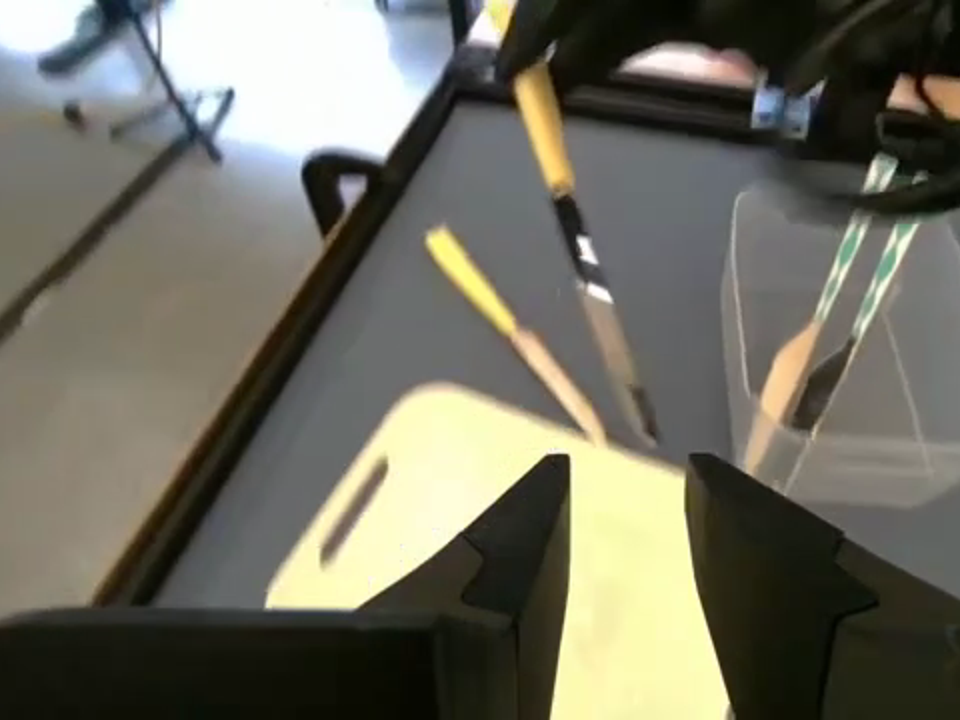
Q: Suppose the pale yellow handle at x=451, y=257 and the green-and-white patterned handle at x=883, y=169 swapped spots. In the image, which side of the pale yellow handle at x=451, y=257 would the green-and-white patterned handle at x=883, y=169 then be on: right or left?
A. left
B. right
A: A
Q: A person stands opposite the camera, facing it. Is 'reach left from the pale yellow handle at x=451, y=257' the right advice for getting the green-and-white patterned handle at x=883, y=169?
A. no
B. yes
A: B
